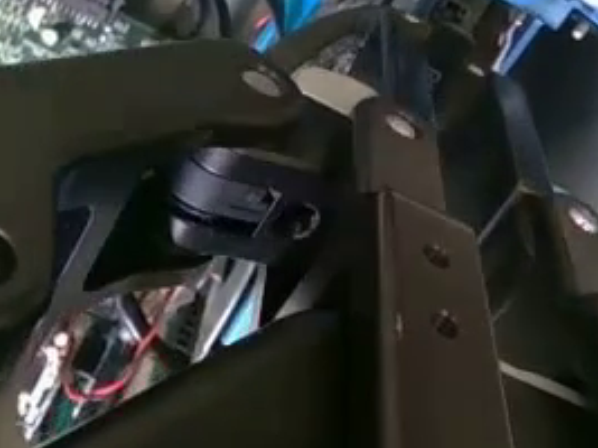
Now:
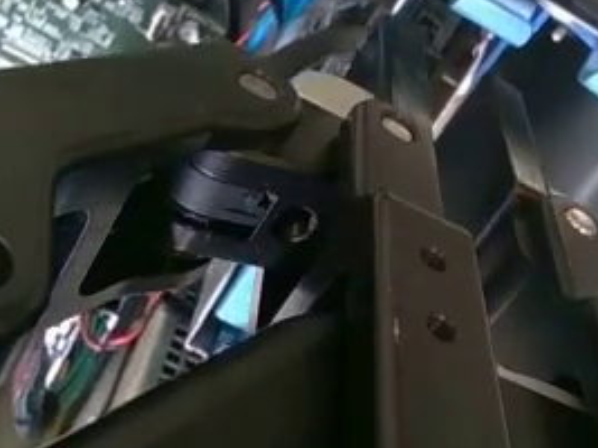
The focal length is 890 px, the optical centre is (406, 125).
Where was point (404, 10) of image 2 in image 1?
out of view
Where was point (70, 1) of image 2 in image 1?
[48, 36]
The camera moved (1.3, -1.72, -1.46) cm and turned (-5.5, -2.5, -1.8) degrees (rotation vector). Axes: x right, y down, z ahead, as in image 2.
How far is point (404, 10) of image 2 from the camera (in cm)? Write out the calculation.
In image 1: out of view, so can't triangulate
Depth by eye ≈ 17.6 cm
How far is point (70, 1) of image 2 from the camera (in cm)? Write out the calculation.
In image 1: (48, 36)
Lens distortion: small
Corrected for the turn = (48, 36) rotated by (5.5, 2.5, 1.8) degrees = (92, -60)
Shift in y = -60 - 1 = -61 px
Pixels from centre = -60 - 125 = -185 px
Depth = (focal length * move down - pixels from centre * move ahead) / shift = (890 * (-1.72) - (-185) * (-1.46)) / (-61) = (-1530.8 - 270.1) / (-61) = -1800.9 / (-61) = 29.5 cm
